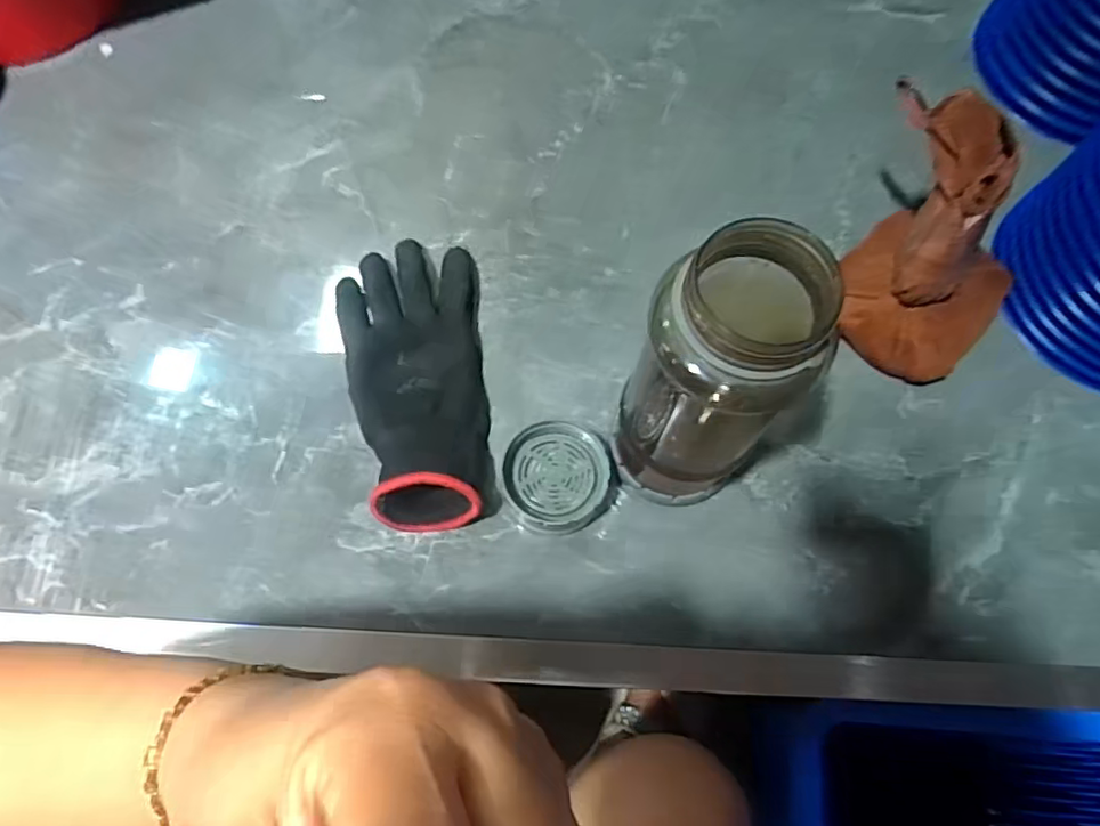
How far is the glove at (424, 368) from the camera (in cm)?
45.8
